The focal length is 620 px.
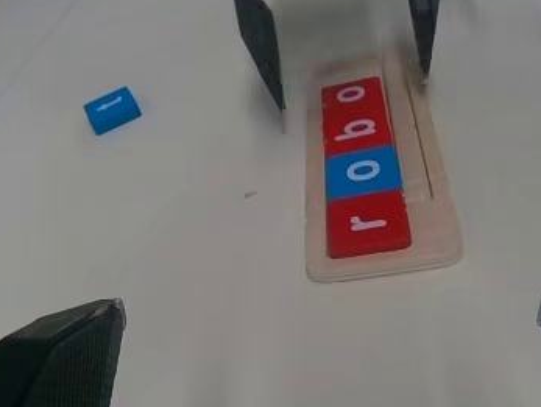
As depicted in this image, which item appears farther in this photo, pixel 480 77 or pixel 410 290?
pixel 480 77

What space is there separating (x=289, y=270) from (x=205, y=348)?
52 millimetres

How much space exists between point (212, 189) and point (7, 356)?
26.5 cm

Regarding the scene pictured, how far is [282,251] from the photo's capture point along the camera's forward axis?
0.937 feet

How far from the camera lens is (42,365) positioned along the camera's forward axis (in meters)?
0.072

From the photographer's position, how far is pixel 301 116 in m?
0.367

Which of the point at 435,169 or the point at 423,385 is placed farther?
the point at 435,169

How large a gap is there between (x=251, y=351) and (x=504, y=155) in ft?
0.505

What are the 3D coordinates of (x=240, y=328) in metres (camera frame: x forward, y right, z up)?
(0.256, -0.012, -0.052)

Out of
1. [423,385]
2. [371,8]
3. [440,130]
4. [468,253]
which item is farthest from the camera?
[371,8]

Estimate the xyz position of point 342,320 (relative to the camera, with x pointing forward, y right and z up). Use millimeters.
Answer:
(245, 29, -47)

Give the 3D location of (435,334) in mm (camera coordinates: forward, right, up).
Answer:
(227, 63, -49)

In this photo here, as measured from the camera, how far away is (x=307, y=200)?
0.306 m

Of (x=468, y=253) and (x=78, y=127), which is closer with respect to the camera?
(x=468, y=253)

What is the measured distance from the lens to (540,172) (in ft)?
0.916

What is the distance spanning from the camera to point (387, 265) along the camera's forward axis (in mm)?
257

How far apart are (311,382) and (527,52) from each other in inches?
9.40

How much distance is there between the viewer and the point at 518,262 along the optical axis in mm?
243

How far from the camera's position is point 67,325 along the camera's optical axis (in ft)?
0.276

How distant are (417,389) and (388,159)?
124mm

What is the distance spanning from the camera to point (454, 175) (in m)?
0.294

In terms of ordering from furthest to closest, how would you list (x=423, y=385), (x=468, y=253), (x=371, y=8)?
(x=371, y=8) → (x=468, y=253) → (x=423, y=385)

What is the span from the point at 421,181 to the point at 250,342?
11.1 cm
